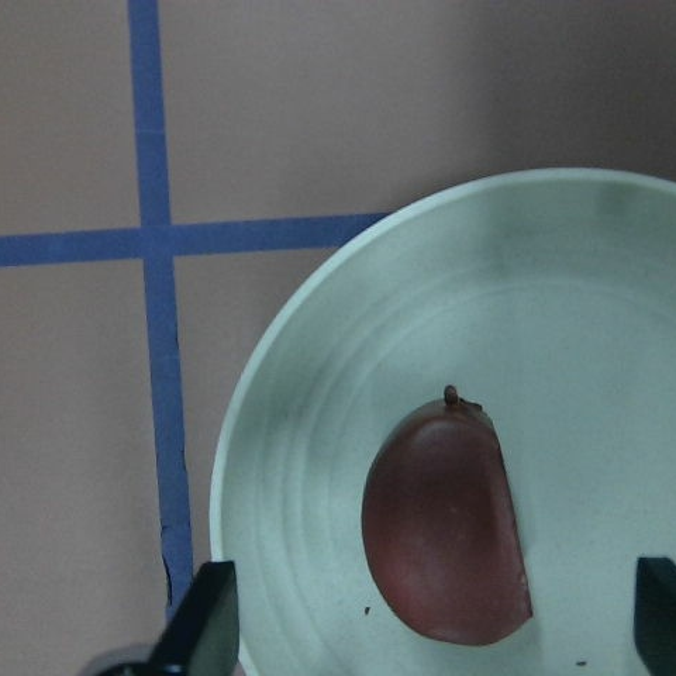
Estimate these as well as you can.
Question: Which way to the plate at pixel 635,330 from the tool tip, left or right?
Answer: right

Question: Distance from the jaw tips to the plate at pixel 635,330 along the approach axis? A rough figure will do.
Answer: 4 centimetres

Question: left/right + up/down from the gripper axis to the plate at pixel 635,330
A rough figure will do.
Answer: 6 centimetres to the right; 6 centimetres up

